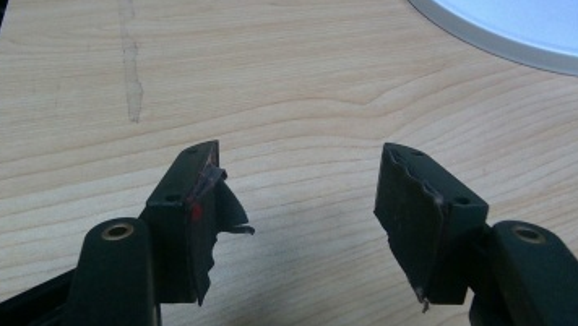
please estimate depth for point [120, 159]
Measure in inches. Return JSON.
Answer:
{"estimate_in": 6.6}
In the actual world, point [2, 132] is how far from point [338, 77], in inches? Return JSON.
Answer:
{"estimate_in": 7.2}
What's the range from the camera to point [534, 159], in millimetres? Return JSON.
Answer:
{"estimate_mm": 180}
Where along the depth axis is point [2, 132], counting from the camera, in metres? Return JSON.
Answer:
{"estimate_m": 0.172}
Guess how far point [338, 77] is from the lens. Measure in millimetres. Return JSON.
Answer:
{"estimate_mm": 208}
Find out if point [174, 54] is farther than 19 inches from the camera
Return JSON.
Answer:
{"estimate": false}
